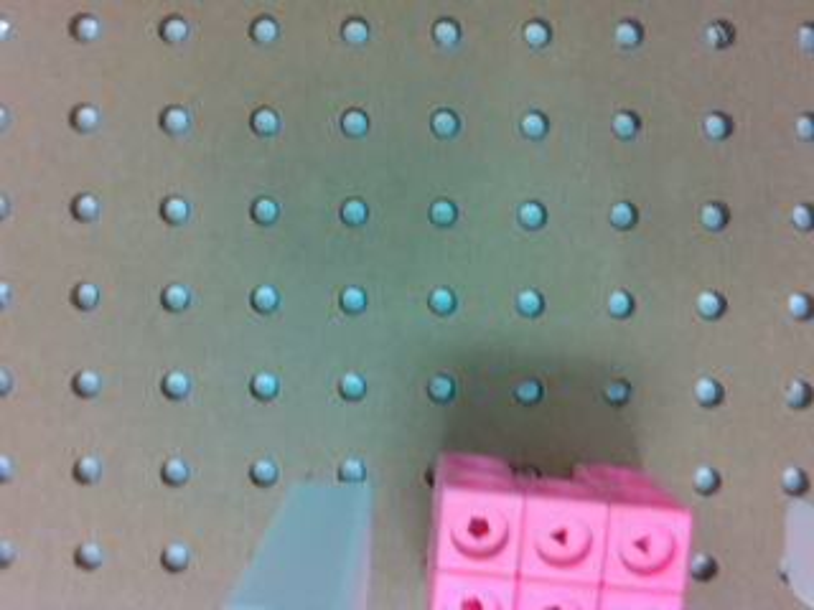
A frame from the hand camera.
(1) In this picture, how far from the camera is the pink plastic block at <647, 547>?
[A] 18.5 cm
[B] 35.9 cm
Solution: [A]
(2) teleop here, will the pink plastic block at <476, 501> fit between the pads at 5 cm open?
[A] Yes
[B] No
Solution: [A]
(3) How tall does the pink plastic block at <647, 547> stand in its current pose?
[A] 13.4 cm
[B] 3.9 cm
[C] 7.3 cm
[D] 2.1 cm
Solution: [B]
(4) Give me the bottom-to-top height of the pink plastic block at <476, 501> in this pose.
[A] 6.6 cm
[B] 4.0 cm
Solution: [B]
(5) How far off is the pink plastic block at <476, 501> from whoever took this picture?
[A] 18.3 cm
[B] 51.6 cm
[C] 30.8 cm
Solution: [A]
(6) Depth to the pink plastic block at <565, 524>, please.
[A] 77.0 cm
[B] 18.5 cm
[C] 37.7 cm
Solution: [B]
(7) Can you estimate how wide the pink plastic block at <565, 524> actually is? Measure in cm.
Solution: 1.8 cm
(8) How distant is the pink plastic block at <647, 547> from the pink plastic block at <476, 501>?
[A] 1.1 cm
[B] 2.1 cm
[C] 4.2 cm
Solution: [C]
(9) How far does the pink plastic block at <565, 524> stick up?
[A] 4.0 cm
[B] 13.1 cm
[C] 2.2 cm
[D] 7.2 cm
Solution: [A]
